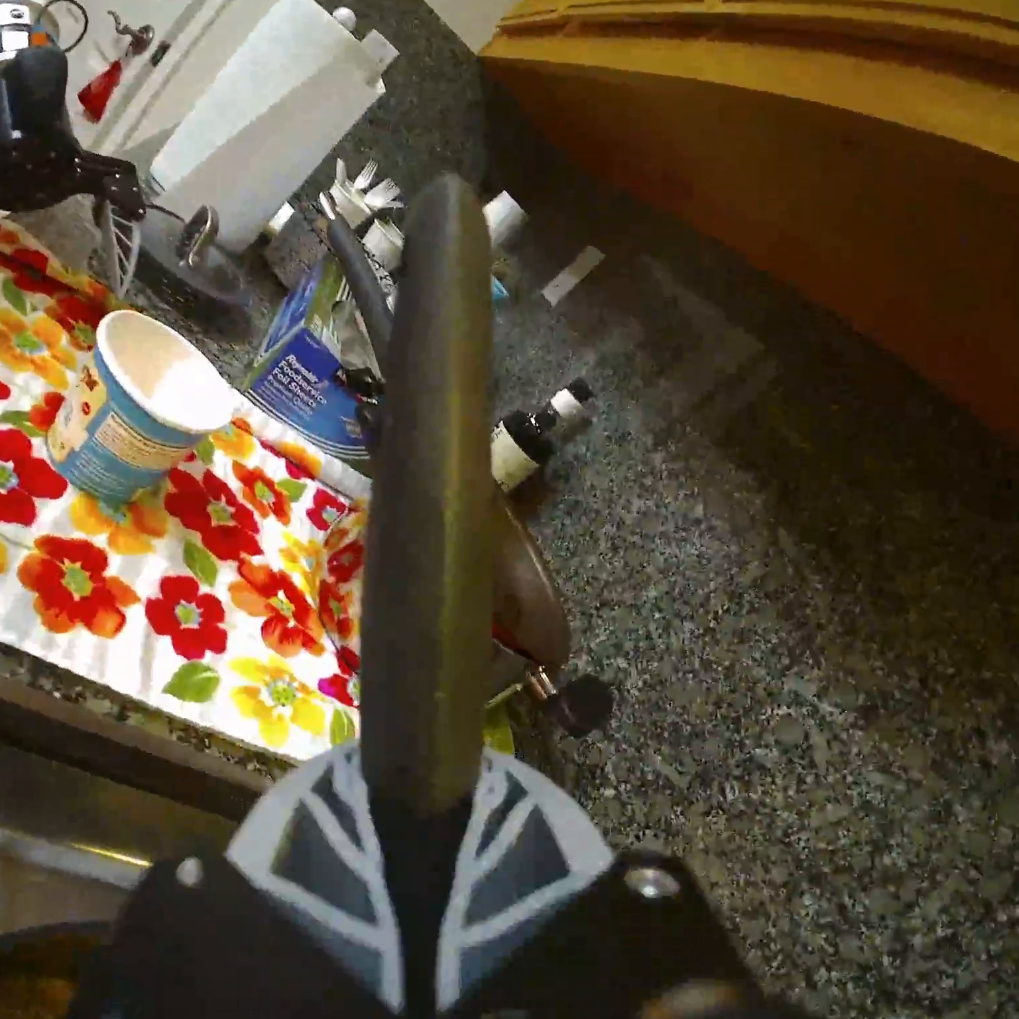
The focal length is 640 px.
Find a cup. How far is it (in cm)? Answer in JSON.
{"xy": [119, 449], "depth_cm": 35.2}
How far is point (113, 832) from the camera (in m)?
0.26
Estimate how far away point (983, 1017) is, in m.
0.27
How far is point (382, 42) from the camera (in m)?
1.12
